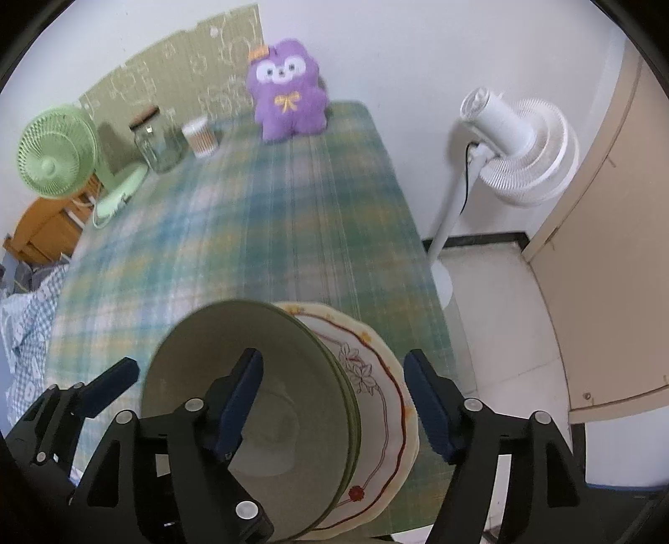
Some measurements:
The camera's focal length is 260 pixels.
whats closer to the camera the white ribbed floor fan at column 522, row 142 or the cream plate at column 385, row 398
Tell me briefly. The cream plate is nearer the lens.
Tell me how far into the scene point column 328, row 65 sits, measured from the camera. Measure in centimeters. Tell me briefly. Depth: 39.7 centimetres.
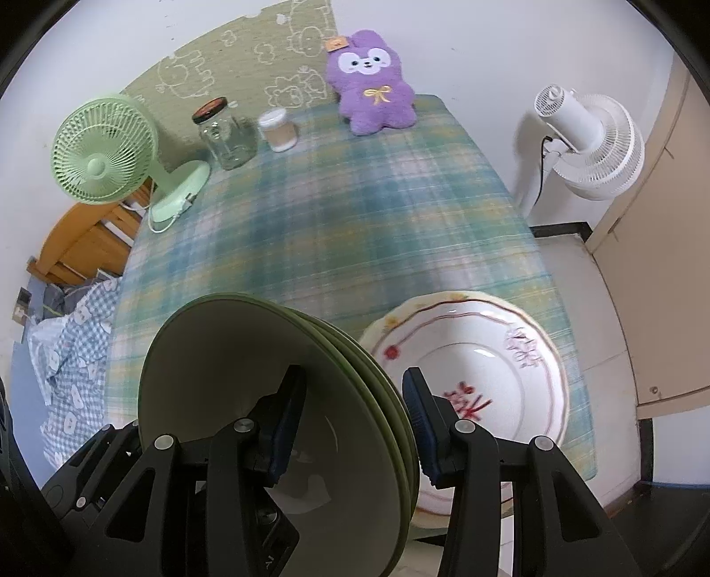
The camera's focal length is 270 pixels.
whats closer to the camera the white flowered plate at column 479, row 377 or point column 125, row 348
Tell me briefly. The white flowered plate at column 479, row 377 is nearer the lens.
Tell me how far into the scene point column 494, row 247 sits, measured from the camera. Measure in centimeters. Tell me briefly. Depth: 29.0 centimetres.
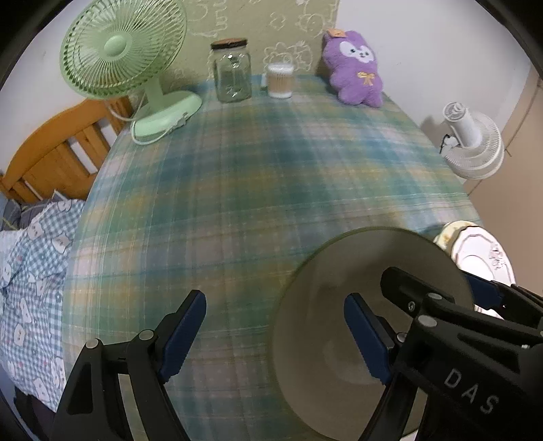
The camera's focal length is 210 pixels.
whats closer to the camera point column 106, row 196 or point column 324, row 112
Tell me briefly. Point column 106, row 196 is nearer the lens.
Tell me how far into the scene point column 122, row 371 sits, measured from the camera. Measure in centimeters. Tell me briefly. Depth: 5.5 centimetres.
